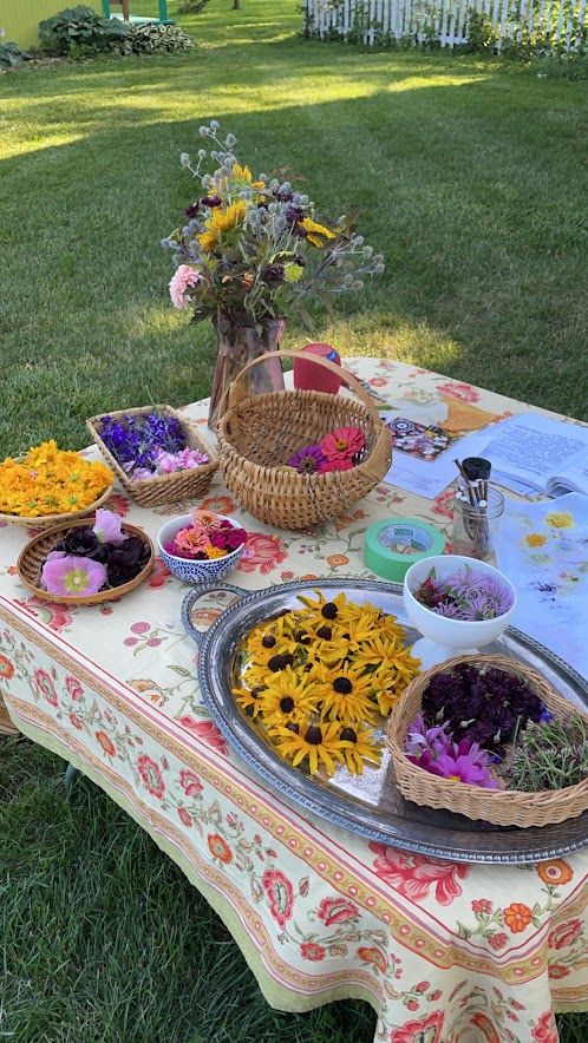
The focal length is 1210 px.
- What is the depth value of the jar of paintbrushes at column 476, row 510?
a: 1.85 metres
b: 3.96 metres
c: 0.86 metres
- a
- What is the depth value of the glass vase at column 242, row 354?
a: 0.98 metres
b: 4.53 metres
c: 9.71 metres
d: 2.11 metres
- d
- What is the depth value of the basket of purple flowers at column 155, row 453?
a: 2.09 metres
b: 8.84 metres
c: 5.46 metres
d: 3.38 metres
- a
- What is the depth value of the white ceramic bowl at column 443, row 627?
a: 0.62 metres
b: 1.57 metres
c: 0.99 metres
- b
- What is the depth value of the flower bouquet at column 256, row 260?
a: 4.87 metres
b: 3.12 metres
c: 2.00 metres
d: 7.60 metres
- c
